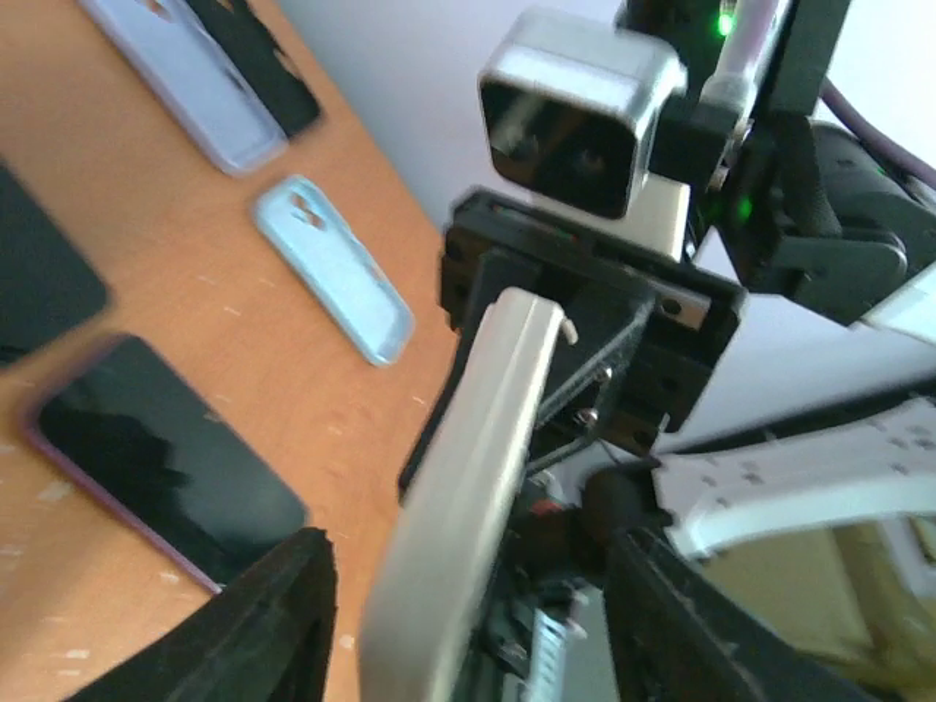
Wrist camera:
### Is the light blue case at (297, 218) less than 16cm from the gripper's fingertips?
No

